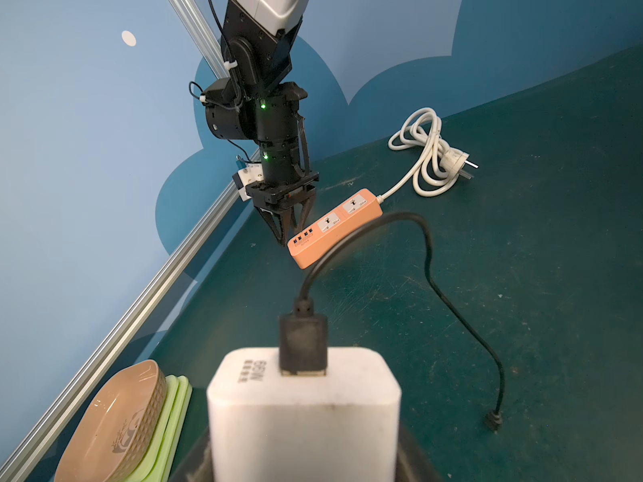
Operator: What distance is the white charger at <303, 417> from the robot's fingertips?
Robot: 3.7 cm
